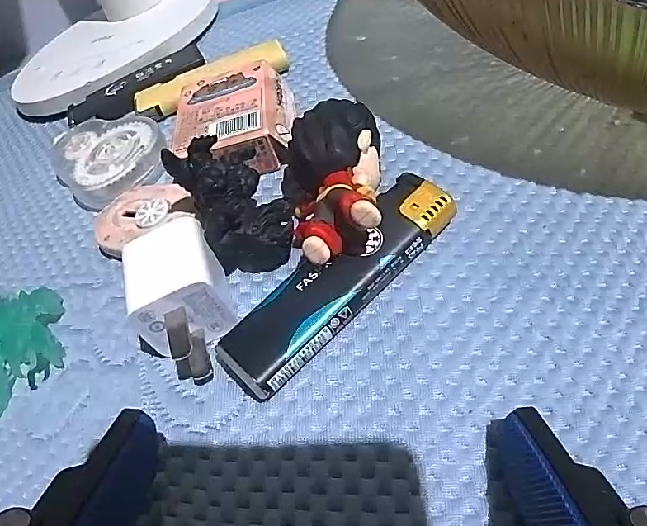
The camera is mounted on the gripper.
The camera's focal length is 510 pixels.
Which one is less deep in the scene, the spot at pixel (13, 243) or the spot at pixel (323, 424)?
The spot at pixel (323, 424).
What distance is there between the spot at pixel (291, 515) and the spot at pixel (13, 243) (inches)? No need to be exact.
About 7 in.
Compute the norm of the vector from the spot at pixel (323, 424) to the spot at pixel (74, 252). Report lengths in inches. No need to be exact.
About 5 in.
